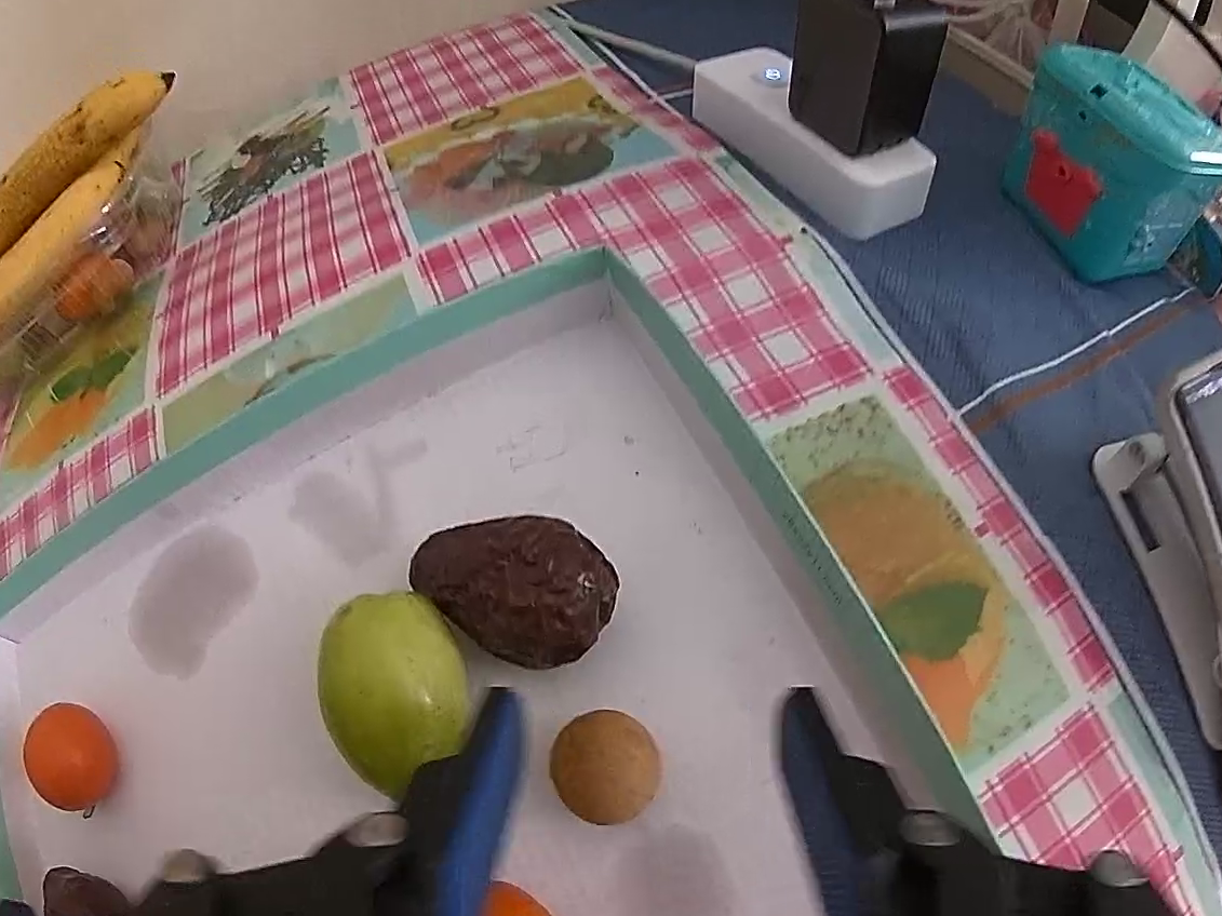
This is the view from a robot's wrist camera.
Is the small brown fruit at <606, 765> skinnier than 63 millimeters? Yes.
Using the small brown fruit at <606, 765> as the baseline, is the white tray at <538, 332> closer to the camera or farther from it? farther
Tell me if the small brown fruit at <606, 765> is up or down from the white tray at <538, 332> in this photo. down
